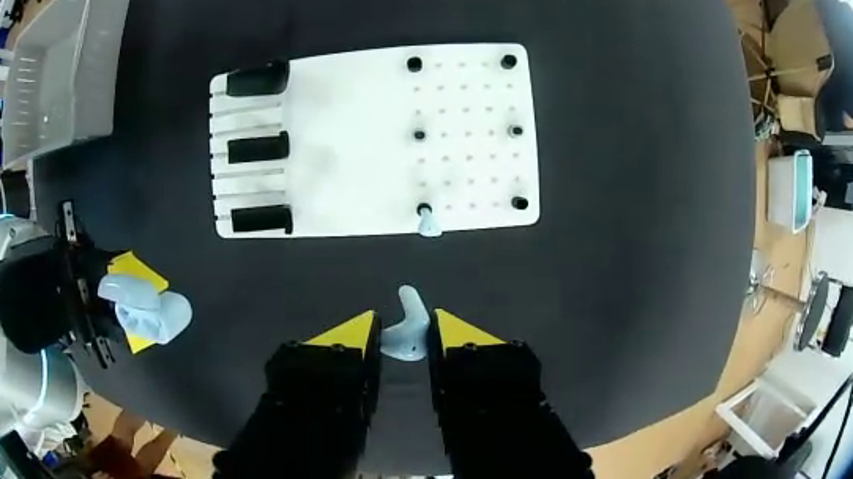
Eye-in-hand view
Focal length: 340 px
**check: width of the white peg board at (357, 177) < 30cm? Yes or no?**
Yes

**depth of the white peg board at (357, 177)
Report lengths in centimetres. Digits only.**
27.5

